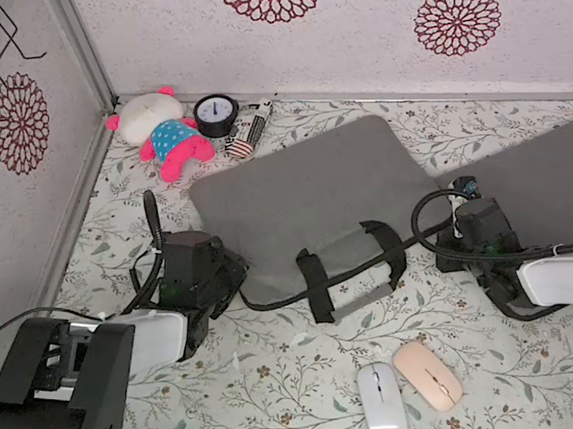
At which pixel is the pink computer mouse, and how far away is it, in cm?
(424, 371), 85.0 cm
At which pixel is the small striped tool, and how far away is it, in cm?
(248, 134), 113.0 cm
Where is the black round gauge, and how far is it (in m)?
(216, 116), 1.169 m
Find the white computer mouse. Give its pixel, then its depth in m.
(382, 405), 0.825 m
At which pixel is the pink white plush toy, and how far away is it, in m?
(159, 122), 1.107 m
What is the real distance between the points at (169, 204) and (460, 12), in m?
0.662
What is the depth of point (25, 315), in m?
0.487
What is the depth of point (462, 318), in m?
0.930
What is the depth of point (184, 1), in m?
1.099
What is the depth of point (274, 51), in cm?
118.9
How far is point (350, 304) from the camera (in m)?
0.932
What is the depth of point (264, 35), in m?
1.162
